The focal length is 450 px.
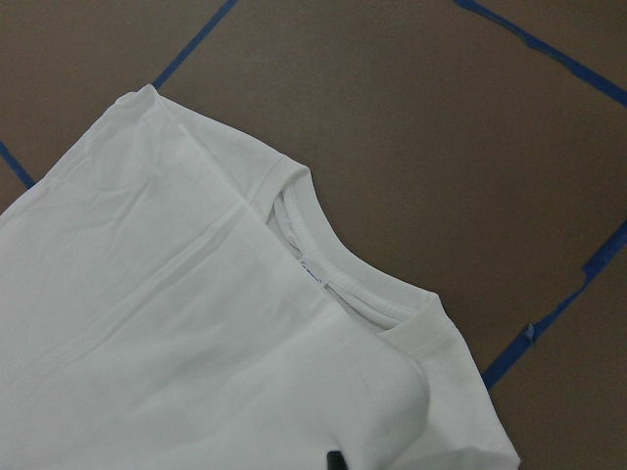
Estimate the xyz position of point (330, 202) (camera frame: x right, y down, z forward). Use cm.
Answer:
(1.3, -2.6, 37.2)

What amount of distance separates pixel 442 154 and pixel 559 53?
118 millimetres

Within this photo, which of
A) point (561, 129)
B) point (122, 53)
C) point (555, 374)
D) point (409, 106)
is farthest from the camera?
point (122, 53)

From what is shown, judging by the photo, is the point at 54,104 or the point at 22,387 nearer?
the point at 22,387

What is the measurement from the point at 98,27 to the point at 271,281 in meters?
0.35

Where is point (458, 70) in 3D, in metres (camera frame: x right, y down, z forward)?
(0.116, -0.132, 0.368)

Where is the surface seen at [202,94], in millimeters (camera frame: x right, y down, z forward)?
(-107, -133, 433)

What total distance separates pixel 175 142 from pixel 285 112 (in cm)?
10.8

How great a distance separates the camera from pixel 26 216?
0.45 m

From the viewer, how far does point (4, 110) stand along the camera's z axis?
1.646ft

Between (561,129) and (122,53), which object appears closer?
(561,129)

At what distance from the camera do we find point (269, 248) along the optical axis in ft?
1.23

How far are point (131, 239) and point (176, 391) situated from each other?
5.54 inches

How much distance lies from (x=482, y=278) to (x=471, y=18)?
21.7cm

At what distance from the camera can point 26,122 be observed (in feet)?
1.60

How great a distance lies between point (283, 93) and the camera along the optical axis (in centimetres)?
40.8

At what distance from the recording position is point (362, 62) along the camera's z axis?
0.39 m

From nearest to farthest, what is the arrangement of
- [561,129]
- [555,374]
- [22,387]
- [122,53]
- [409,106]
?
[555,374]
[561,129]
[409,106]
[22,387]
[122,53]

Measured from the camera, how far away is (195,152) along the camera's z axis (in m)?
0.41

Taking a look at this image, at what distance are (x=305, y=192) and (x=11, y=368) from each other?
314 mm

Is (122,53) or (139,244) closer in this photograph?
(139,244)

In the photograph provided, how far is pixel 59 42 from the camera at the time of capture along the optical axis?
1.651ft

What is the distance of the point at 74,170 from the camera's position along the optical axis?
1.473 feet
